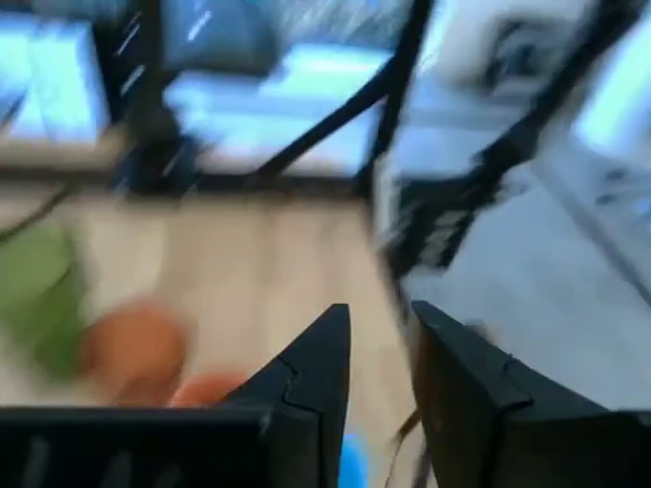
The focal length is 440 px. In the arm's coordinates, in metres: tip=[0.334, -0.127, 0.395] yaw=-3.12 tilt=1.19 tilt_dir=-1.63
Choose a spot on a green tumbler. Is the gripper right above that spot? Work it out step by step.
Green tumbler: at (19, 282)
Going straight down, the gripper lands: below the picture
Gap right in the picture ~ -0.238 m
Gap up in the picture ~ 0.182 m
Picture right, in the arm's axes = (cos(yaw), sin(yaw)) = (cos(-3.12), sin(-3.12)) = (-1.000, -0.022)
Picture up, in the arm's axes = (-sin(yaw), cos(yaw)) = (0.022, -1.000)
Move = gap right * picture right + gap up * picture up = -0.238 * (-1.000, -0.022) + 0.182 * (0.022, -1.000) = (0.242, -0.177) m
Goal = tip + move = (0.334, -0.127) + (0.242, -0.177) = (0.576, -0.304) m
Length of the move = sqrt(0.242**2 + (-0.177)**2) = 0.300 m
Lined up (within 0.02 m)? 0.300 >= 0.02, so no
